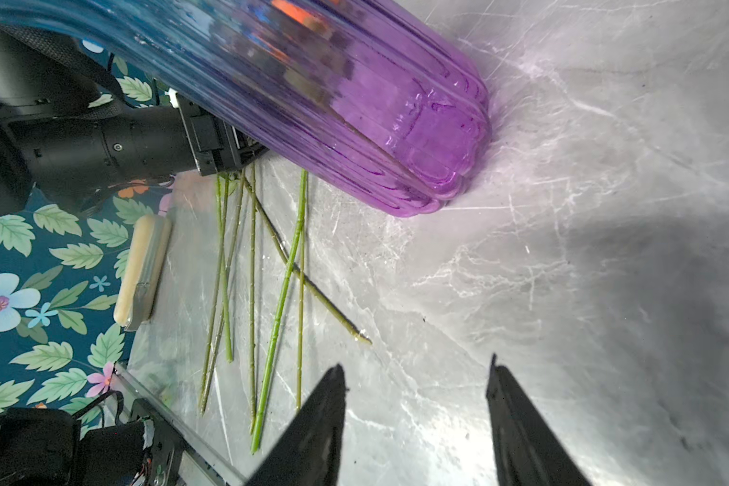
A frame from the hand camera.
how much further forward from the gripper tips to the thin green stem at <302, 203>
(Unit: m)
0.224 metres
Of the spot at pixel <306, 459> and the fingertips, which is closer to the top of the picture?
the fingertips
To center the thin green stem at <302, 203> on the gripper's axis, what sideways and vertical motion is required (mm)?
left by 108 millimetres, down by 60 millimetres
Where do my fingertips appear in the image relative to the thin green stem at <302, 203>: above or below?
below
